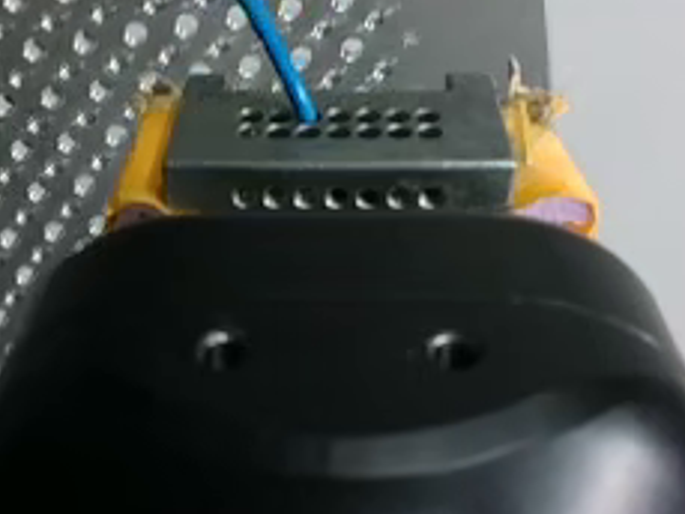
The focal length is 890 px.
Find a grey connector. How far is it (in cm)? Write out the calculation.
Pixel: (336, 147)
Edge pixels: (169, 144), (510, 144)
Apparent span = 510 - 169 = 341 px
True span ≈ 4.7 cm
Distance = focal length × true span / apparent span = 890 × 4.7 / 341 = 12.3 cm
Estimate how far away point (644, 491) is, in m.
0.07
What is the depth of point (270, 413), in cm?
7.1
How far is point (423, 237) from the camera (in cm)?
8.9
